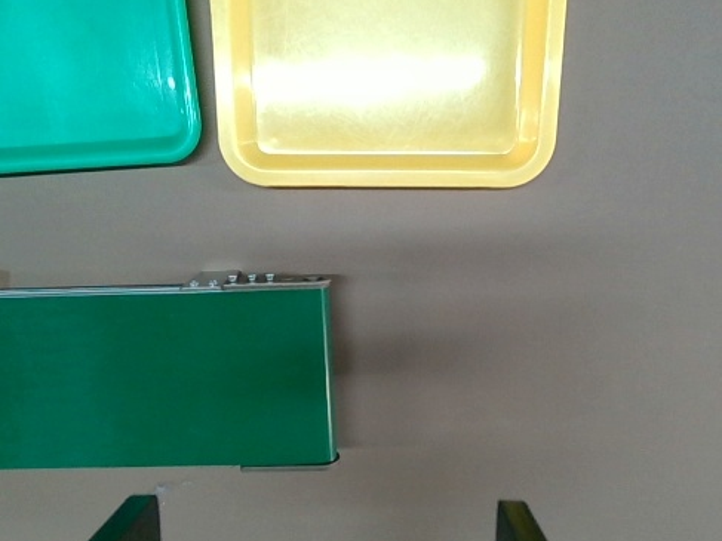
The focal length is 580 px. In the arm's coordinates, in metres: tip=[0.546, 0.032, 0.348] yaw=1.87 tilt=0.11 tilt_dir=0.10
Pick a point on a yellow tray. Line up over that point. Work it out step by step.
Yellow tray: at (389, 64)
Going straight down, the gripper lands at: (364, 282)
Gap right in the picture ≈ 0.022 m
Gap up in the picture ≈ 0.180 m
Picture right, in the arm's axes = (cos(yaw), sin(yaw)) = (cos(1.87), sin(1.87)) = (-0.295, 0.956)
Picture up, in the arm's axes = (-sin(yaw), cos(yaw)) = (-0.956, -0.295)
Move = gap right · picture right + gap up · picture up = 0.022 · (-0.295, 0.956) + 0.180 · (-0.956, -0.295) = (-0.179, -0.032) m
Target = tip + move = (0.546, 0.032) + (-0.179, -0.032) = (0.367, 0.000) m
Distance to move = √((-0.179)² + (-0.032)²) = 0.182 m
Lined up before moving (within 0.02 m)? 0.182 ≥ 0.02, so no
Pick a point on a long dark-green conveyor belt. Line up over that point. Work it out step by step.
Long dark-green conveyor belt: at (100, 377)
Going straight down, the gripper lands at: (364, 282)
Gap right in the picture ≈ -0.213 m
Gap up in the picture ≈ -0.064 m
Picture right, in the arm's axes = (cos(yaw), sin(yaw)) = (cos(1.87), sin(1.87)) = (-0.295, 0.956)
Picture up, in the arm's axes = (-sin(yaw), cos(yaw)) = (-0.956, -0.295)
Move = gap right · picture right + gap up · picture up = -0.213 · (-0.295, 0.956) + (-0.064) · (-0.956, -0.295) = (0.124, -0.185) m
Target = tip + move = (0.546, 0.032) + (0.124, -0.185) = (0.670, -0.153) m
Distance to move = √(0.124² + (-0.185)²) = 0.223 m
Lined up before moving (within 0.02 m)? 0.223 ≥ 0.02, so no
